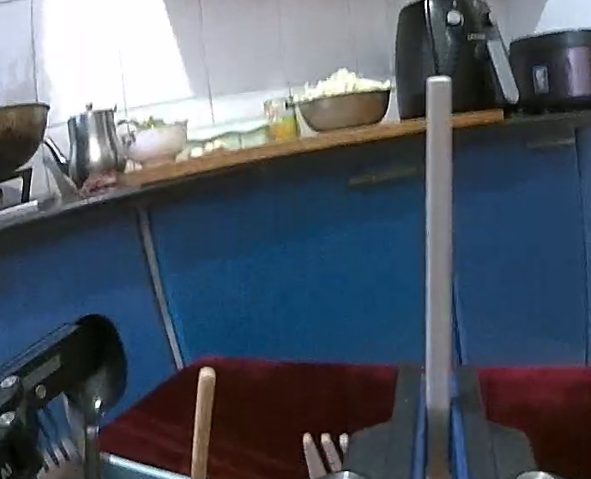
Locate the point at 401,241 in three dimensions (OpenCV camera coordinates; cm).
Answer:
(16.4, 0.3, 80.5)

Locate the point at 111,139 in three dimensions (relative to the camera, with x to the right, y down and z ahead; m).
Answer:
(-0.375, -0.194, 0.994)

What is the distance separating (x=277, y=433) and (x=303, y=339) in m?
0.367

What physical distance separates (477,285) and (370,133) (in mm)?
349

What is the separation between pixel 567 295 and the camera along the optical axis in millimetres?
996

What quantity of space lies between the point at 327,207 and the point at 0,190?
22.01 inches

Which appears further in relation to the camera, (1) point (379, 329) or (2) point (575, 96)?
(2) point (575, 96)

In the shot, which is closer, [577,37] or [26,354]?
[26,354]

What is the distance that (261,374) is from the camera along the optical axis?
19.35 inches

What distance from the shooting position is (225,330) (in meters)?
0.701

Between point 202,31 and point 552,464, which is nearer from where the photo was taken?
point 552,464

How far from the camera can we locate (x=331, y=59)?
4.181 ft

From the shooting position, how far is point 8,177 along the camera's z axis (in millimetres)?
794

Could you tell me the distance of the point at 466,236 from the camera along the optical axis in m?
0.861

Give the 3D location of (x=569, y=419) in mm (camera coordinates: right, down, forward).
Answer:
(180, 124, 305)

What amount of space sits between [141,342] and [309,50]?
34.14 inches

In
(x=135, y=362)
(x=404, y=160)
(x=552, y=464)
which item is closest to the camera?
(x=552, y=464)

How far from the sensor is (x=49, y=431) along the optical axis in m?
0.196

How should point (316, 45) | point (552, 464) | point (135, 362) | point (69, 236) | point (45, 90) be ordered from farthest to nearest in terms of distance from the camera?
point (316, 45)
point (45, 90)
point (135, 362)
point (69, 236)
point (552, 464)

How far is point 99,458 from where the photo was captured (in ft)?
0.626

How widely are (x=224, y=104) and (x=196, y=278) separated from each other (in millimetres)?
614

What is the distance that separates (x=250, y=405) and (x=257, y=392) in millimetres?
23

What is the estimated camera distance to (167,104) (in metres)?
1.126
